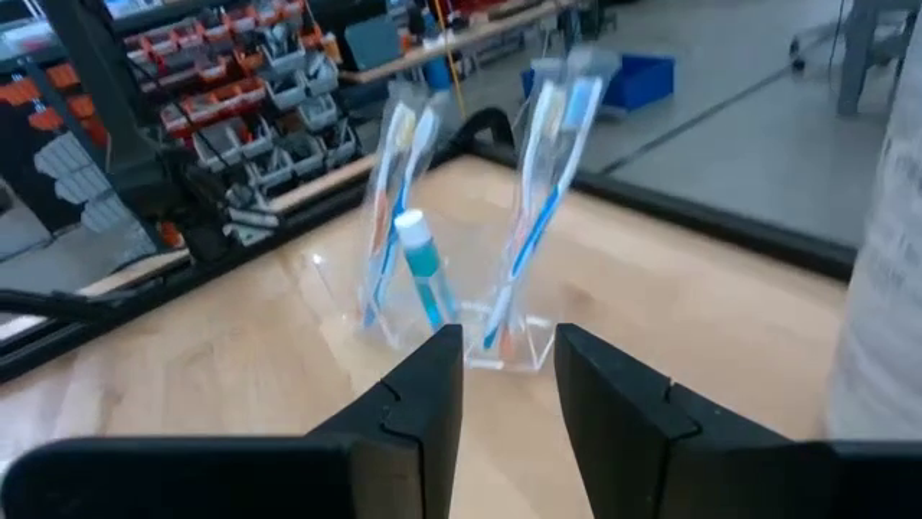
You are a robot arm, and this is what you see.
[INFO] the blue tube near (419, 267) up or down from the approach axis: down
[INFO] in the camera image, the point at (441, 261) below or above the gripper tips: above
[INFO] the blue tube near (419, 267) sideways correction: 0.04 m to the left
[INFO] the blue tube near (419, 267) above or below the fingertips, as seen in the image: above
